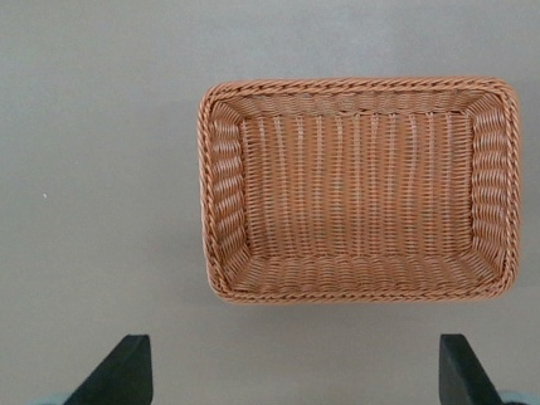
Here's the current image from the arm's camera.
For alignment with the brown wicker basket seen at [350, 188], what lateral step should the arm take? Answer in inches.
From here, 1.5in right.
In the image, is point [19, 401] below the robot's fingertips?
Yes.
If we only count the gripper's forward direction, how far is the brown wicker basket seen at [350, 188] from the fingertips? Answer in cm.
42.2cm.
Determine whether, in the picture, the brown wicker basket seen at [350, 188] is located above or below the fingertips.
The brown wicker basket seen at [350, 188] appears above the fingertips in the picture.
